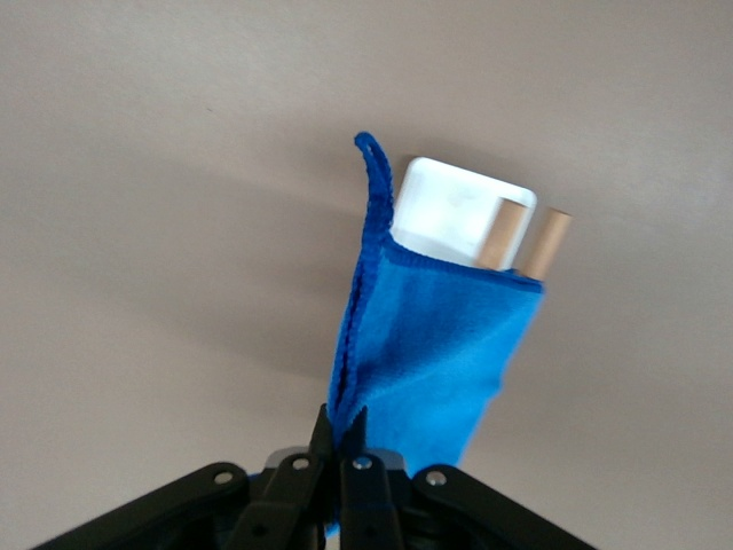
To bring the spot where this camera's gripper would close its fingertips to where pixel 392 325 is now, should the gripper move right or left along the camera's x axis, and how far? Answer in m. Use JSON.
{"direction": "right", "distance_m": 0.020}

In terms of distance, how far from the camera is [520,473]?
1.536ft

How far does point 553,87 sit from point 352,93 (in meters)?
0.16

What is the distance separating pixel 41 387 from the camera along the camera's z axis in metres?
0.40

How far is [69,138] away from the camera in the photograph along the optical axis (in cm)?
32.8

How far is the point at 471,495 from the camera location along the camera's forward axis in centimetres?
10.4

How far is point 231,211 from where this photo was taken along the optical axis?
0.35m

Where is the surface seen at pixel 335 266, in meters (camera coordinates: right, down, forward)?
(-0.030, -0.011, 0.377)

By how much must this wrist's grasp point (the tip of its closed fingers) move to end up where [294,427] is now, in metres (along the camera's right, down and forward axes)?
(-0.062, 0.081, 0.265)

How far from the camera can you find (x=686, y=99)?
35.0 centimetres

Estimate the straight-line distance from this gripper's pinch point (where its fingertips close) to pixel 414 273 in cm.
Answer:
7.8

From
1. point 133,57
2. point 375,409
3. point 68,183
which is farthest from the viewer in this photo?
point 68,183

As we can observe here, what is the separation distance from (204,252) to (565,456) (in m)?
0.41

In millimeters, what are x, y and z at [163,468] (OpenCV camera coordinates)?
(-204, 185, 434)

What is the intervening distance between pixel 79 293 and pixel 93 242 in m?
0.05

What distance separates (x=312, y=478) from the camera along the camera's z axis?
0.371 ft

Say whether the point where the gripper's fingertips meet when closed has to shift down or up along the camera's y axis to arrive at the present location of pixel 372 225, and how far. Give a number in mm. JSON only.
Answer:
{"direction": "up", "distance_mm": 84}

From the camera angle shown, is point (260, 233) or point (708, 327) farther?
point (708, 327)

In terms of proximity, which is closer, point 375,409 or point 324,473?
point 324,473

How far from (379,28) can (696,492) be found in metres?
0.58

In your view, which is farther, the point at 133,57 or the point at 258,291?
the point at 258,291

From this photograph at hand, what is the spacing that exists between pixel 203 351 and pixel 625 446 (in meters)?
0.44

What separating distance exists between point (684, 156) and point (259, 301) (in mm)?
377

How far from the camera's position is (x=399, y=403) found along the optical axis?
0.22 m

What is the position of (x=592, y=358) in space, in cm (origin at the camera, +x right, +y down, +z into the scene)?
(21.5, 7.5, 42.6)

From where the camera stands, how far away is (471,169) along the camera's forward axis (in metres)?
0.36

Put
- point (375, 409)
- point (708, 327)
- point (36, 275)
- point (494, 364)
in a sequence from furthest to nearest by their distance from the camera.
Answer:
point (708, 327) → point (36, 275) → point (494, 364) → point (375, 409)
